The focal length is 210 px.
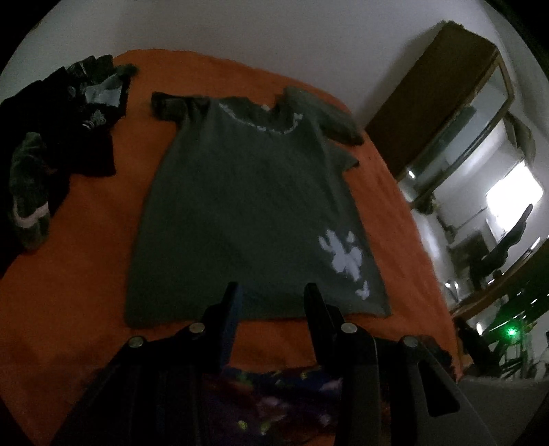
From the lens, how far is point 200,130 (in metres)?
0.440

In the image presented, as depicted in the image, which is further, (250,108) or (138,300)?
(250,108)

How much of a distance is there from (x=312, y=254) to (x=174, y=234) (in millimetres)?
240

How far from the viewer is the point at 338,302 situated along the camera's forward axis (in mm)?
343

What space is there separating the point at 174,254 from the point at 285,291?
17.6 centimetres

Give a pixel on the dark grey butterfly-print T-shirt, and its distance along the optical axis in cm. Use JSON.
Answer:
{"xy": [247, 205], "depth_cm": 37.7}

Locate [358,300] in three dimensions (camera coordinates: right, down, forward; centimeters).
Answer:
(16.7, 13.4, 36.7)

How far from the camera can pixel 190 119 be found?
449mm

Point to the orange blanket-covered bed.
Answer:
(85, 212)

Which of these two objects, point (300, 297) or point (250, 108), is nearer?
point (300, 297)

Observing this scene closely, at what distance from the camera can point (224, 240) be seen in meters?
0.320

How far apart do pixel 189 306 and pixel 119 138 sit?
395 mm

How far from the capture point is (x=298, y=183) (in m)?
0.473

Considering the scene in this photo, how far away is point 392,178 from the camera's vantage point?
0.788m

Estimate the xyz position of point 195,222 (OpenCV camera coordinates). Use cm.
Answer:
(-11.9, -1.2, 31.4)

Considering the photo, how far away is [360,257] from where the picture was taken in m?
0.428

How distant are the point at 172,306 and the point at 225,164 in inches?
11.51

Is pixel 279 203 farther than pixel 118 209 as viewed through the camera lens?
Yes

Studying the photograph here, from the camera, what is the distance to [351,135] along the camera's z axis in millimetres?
728
